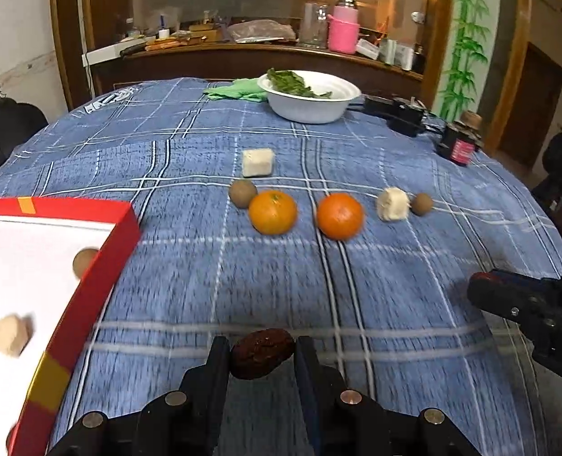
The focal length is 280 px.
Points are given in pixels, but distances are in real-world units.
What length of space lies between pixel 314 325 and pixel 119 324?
112mm

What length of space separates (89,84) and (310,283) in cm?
151.6

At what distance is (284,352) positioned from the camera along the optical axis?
0.11m

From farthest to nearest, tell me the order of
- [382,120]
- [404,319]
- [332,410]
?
[382,120] → [404,319] → [332,410]

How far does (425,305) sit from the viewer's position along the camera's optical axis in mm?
164

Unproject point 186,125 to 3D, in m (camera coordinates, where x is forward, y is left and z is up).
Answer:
(0.355, 0.126, 0.148)

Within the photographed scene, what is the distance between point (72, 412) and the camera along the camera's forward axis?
8.8 centimetres

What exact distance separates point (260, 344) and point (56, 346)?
0.10m

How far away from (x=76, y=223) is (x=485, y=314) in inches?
13.11

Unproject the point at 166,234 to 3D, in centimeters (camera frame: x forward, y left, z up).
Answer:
(19.1, 8.3, -0.3)

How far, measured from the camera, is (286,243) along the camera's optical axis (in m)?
0.20

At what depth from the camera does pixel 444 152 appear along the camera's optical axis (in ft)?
1.22

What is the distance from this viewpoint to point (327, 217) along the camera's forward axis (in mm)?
190

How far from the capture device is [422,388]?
0.12 metres

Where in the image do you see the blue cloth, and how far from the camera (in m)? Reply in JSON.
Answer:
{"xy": [209, 280], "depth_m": 0.163}

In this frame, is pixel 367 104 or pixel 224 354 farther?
pixel 367 104

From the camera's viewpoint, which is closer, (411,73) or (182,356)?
(182,356)

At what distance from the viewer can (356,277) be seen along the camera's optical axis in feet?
0.58
